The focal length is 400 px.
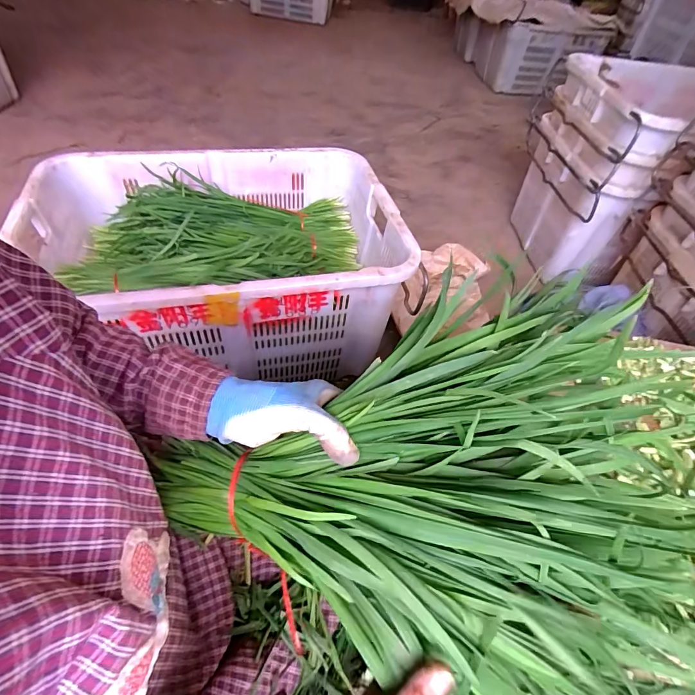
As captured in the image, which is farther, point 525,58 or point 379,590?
point 525,58

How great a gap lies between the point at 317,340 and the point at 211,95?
1323 millimetres

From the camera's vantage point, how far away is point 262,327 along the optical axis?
69.5 cm

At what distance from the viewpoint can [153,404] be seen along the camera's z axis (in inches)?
13.27

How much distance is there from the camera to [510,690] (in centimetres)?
27.1

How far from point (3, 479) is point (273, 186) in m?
0.825

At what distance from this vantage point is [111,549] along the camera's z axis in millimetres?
234

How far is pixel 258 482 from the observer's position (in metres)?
0.340

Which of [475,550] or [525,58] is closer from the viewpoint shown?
[475,550]

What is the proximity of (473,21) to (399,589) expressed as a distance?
2.741m

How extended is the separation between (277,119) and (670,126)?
1.285 metres

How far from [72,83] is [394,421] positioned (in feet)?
6.223

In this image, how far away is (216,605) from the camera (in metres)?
0.412

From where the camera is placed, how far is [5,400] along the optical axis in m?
0.198

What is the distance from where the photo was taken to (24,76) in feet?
4.703

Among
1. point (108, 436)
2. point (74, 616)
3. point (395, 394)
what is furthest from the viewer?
point (395, 394)

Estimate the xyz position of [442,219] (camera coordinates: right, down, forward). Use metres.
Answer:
(0.341, -0.456, 1.420)

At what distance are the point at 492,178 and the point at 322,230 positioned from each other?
984 millimetres

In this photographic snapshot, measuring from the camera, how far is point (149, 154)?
767 millimetres

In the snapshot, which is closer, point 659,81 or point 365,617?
point 365,617

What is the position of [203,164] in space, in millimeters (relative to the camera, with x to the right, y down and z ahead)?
(-291, -369, 801)

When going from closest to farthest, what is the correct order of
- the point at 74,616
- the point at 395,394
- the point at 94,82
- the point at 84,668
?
the point at 74,616
the point at 84,668
the point at 395,394
the point at 94,82

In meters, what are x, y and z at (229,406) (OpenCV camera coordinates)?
(-0.098, 0.049, 0.331)
